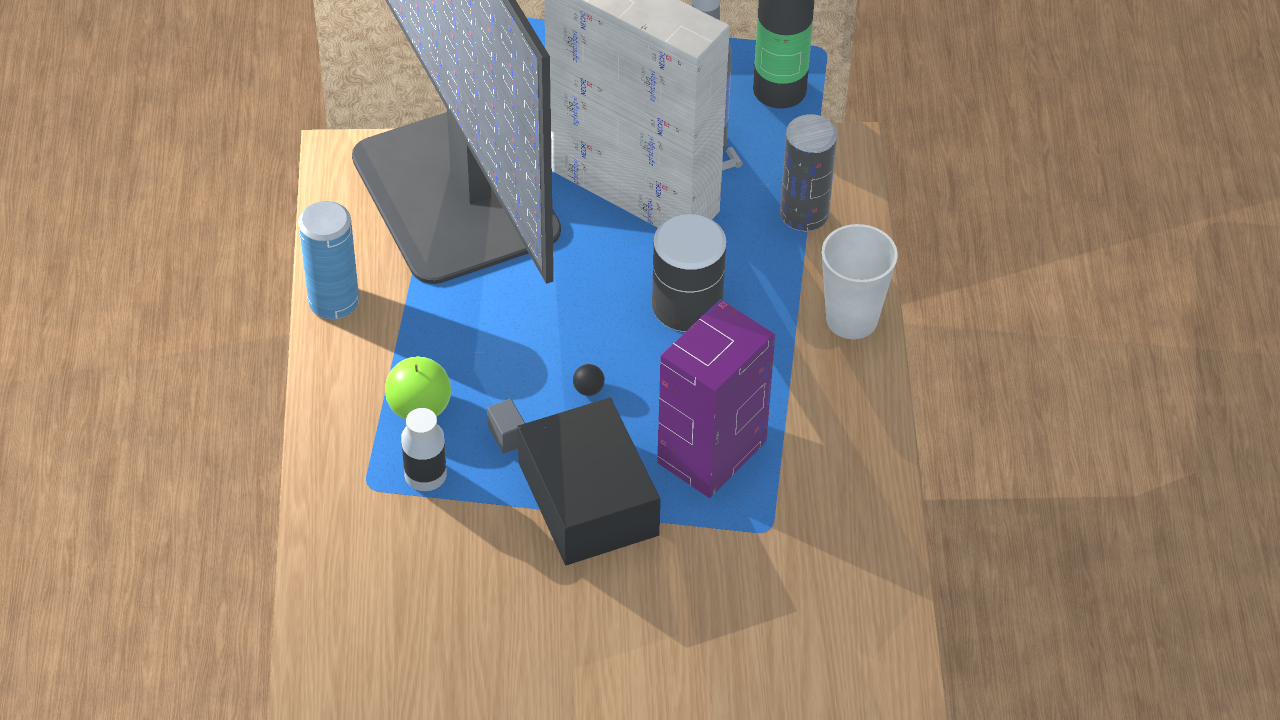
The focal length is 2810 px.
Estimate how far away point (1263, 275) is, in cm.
400.2
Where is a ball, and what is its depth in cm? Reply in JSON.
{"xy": [588, 380], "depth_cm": 285.2}
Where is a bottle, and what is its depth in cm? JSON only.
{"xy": [423, 451], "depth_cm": 275.0}
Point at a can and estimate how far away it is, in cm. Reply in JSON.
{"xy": [329, 259], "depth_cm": 285.3}
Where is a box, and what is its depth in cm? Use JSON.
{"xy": [588, 481], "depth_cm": 273.1}
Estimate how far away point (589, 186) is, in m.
3.041
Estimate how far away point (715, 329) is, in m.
2.706
